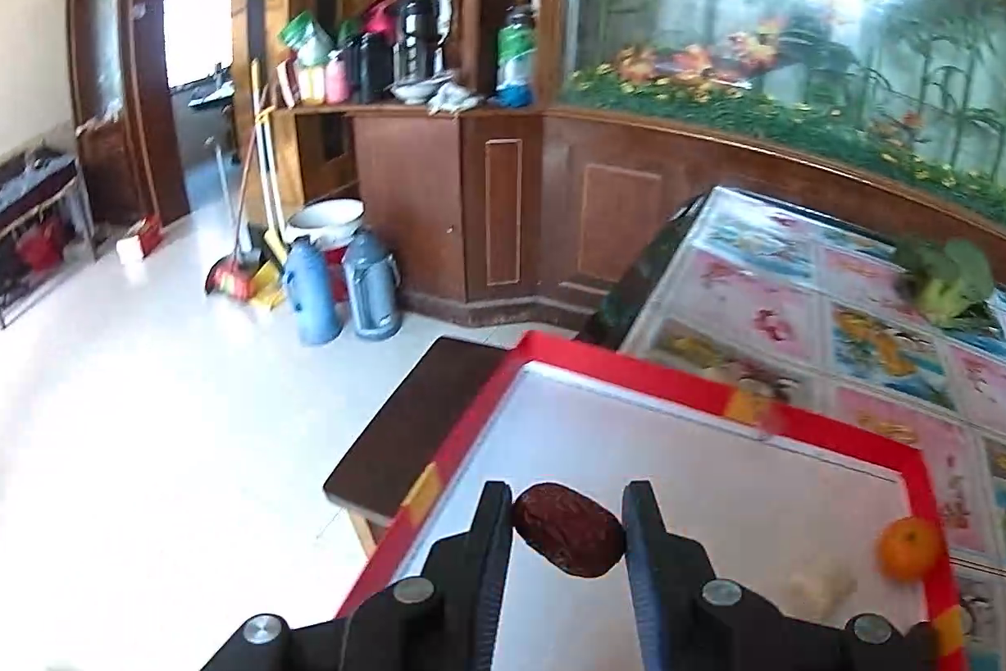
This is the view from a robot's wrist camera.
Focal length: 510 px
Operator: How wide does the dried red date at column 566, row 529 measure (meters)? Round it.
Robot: 0.02 m.
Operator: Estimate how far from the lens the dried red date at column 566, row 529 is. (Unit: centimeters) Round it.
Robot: 11 cm.
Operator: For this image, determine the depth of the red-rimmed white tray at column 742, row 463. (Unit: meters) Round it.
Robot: 0.26 m.
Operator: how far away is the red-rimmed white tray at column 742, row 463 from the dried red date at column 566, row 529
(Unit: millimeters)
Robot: 184 mm.
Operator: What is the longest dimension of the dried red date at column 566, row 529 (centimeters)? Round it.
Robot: 3 cm.
